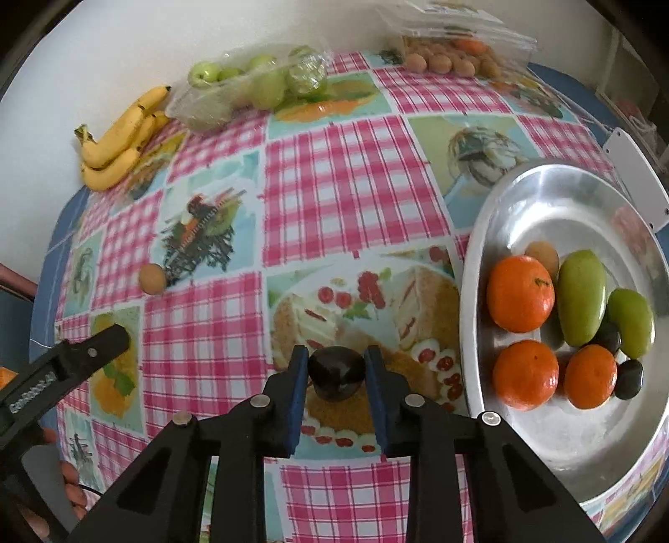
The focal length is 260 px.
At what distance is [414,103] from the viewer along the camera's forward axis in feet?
0.597

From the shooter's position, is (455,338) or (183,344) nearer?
(455,338)

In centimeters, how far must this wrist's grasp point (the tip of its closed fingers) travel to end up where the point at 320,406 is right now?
3.0

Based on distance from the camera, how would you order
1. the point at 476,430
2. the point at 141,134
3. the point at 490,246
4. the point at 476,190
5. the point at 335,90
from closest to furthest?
1. the point at 476,430
2. the point at 490,246
3. the point at 476,190
4. the point at 335,90
5. the point at 141,134

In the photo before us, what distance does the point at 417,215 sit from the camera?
0.152 meters

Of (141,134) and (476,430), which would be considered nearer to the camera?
(476,430)

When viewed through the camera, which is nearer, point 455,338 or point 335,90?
point 455,338

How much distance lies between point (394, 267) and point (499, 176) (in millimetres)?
113

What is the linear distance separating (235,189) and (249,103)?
0.361ft

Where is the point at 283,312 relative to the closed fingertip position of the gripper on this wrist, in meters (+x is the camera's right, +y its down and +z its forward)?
(-0.030, -0.021, 0.021)

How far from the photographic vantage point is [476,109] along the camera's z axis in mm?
169

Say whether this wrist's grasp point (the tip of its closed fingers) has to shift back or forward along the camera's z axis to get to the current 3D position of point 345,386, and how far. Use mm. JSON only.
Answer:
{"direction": "back", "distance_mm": 18}

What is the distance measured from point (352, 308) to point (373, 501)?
0.116 m

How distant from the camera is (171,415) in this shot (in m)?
0.144

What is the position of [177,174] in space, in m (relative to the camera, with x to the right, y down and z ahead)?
(-0.165, -0.120, 0.218)

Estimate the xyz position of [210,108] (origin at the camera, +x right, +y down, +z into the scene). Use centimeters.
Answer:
(-12.3, -18.0, 19.1)

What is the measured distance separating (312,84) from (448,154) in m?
0.150

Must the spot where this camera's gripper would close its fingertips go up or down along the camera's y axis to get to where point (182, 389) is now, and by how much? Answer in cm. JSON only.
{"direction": "down", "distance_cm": 3.6}

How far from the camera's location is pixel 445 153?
162mm

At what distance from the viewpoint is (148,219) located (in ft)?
0.690

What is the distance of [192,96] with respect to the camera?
18.8 cm

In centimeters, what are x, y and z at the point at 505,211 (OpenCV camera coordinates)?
(9.7, -4.3, 11.7)

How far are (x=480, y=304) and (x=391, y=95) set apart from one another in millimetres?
209

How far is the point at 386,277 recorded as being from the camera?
0.144m

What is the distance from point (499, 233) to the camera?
0.119m

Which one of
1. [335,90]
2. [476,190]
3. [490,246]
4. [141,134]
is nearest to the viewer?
[490,246]

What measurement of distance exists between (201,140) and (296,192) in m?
0.168
